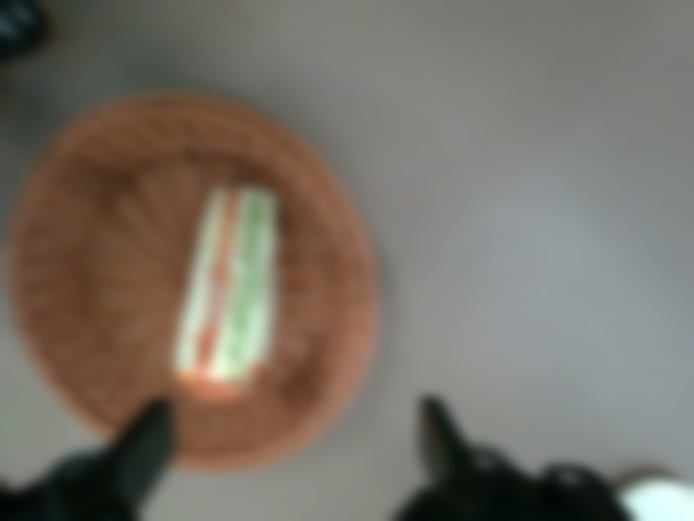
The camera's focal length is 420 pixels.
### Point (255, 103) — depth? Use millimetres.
332

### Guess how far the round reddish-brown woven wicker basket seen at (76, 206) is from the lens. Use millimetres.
335

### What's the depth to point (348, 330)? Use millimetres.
304

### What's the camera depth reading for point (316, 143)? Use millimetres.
333

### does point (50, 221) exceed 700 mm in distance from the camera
No

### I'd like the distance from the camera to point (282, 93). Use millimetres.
328

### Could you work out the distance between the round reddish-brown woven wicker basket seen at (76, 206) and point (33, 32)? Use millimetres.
138

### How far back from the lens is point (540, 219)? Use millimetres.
323

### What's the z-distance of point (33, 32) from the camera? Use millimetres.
329

